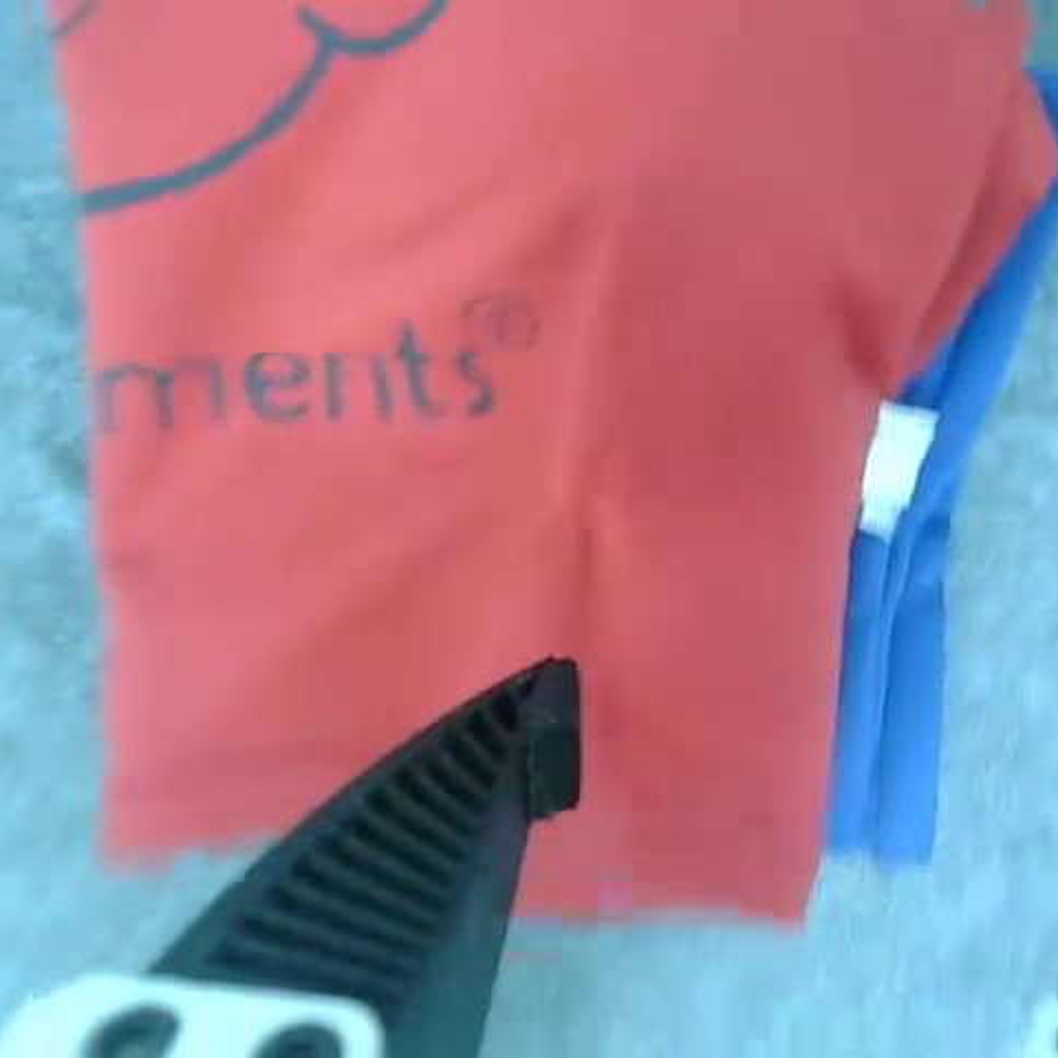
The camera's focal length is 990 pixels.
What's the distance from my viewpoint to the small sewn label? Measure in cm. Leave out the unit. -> 17.0
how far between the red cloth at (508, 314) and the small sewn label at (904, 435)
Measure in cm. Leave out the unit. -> 7.0
